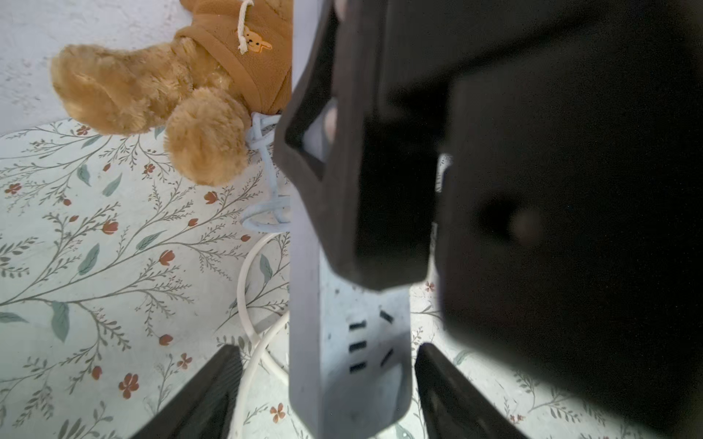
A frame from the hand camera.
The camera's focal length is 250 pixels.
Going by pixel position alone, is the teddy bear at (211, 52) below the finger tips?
No.
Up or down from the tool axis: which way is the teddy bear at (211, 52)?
Up.
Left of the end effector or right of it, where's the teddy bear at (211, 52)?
Left.
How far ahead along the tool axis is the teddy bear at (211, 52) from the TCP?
23.1cm.
